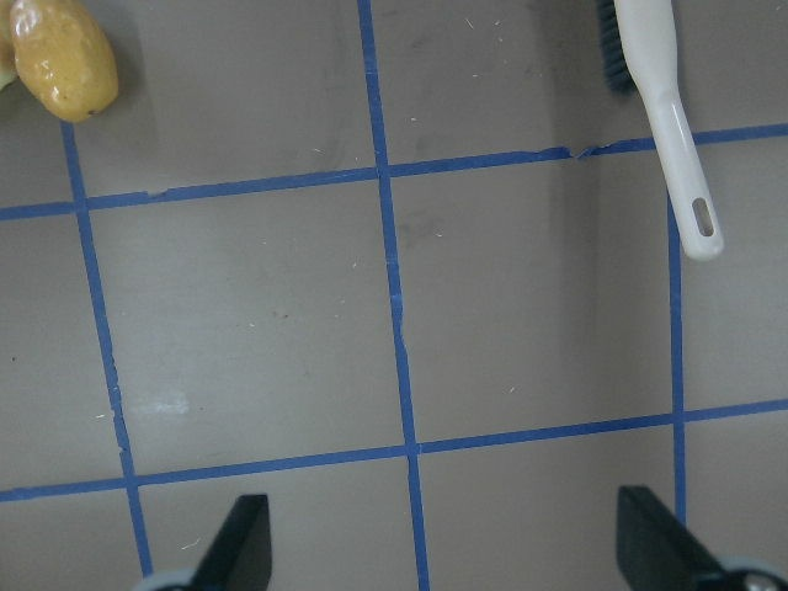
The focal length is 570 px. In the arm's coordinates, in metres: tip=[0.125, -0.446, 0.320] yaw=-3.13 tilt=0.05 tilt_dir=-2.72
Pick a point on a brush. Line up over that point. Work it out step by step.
Brush: pixel (635, 27)
Going straight down, the gripper lands at: (397, 333)
Gap right in the picture ≈ 0.173 m
Gap up in the picture ≈ 0.223 m
Picture right, in the arm's axes = (cos(yaw), sin(yaw)) = (cos(-3.13), sin(-3.13)) = (-1.000, -0.012)
Picture up, in the arm's axes = (-sin(yaw), cos(yaw)) = (0.012, -1.000)
Move = gap right · picture right + gap up · picture up = 0.173 · (-1.000, -0.012) + 0.223 · (0.012, -1.000) = (-0.170, -0.225) m
Target = tip + move = (0.125, -0.446) + (-0.170, -0.225) = (-0.045, -0.671) m
Distance to move = √((-0.170)² + (-0.225)²) = 0.282 m
Lined up already (within 0.02 m)? 0.282 ≥ 0.02, so no
